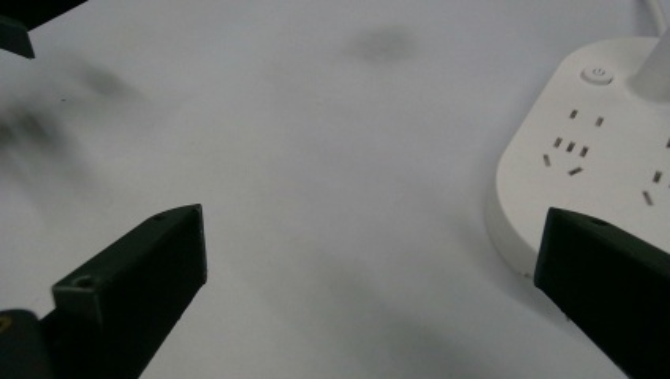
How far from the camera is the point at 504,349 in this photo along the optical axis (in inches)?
6.27

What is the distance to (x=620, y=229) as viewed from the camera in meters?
0.078

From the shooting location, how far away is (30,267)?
23.3 centimetres

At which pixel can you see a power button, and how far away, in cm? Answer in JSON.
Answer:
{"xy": [596, 75], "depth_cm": 20.0}

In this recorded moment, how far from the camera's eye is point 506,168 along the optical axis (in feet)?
0.587

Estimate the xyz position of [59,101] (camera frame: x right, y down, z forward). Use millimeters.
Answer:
(-276, -88, 342)

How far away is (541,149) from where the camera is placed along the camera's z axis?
181mm

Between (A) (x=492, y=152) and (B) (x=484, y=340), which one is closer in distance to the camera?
(B) (x=484, y=340)

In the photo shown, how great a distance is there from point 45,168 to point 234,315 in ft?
0.756

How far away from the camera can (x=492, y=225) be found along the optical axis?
18.4cm

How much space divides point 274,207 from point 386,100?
4.70 inches

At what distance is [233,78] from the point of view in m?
0.314

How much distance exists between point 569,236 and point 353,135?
181 millimetres

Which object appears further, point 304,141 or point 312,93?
point 312,93

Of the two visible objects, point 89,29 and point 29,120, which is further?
point 89,29

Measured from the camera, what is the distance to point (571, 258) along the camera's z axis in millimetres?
82

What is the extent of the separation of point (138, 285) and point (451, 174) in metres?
0.190

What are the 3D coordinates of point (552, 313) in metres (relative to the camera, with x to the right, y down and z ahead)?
(0.105, 0.060, 0.164)
